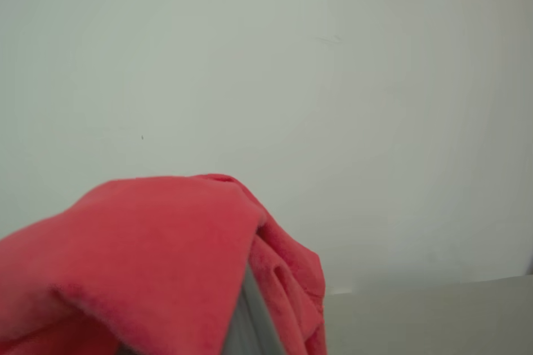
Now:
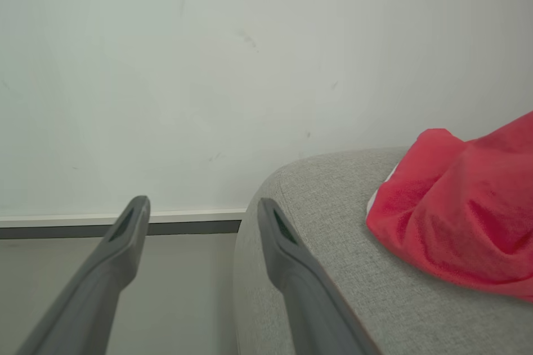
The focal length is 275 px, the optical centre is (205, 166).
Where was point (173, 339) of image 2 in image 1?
out of view
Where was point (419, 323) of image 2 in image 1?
out of view
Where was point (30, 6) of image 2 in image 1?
out of view
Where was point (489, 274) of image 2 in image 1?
out of view
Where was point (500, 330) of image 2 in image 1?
out of view
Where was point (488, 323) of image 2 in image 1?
out of view
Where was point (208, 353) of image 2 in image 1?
out of view
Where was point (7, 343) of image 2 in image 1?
out of view
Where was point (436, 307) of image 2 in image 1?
out of view
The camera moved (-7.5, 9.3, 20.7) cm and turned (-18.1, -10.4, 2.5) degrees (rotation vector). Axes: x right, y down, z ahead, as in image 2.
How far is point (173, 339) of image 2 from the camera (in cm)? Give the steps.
In image 1: out of view, so can't triangulate
Estimated depth ~ 42.8 cm
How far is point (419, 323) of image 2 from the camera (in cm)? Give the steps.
In image 1: out of view, so can't triangulate
Estimated depth ~ 14.1 cm
